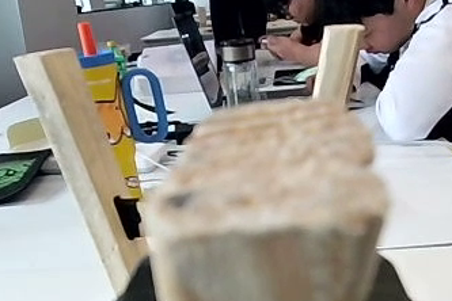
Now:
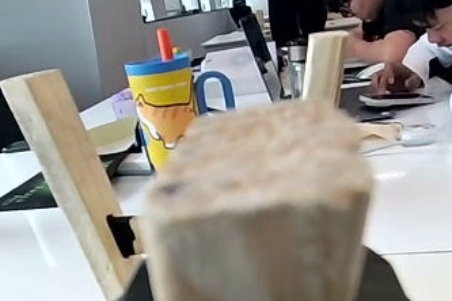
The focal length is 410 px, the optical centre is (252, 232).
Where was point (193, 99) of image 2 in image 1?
[119, 97]
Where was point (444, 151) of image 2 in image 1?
hidden
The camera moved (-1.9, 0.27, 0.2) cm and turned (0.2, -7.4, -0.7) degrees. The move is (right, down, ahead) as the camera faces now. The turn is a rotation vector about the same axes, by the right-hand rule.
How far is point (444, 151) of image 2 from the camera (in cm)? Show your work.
Match in image 1: hidden, so can't triangulate
Depth by eye ~ 67.3 cm
